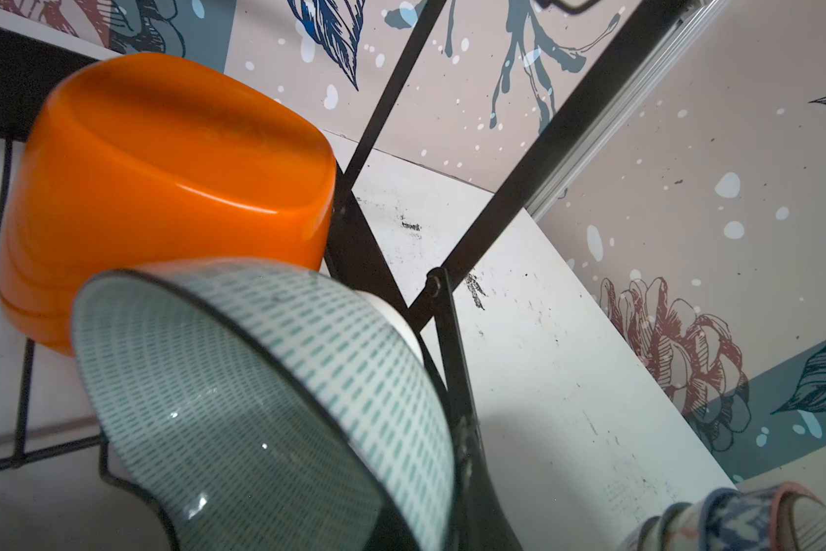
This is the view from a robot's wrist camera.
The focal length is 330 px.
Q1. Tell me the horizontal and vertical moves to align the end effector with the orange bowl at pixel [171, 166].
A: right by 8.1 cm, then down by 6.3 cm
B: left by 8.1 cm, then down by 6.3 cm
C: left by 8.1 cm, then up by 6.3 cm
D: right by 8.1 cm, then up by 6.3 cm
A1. C

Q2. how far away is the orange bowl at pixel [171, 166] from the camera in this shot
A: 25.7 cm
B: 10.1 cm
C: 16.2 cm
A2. B

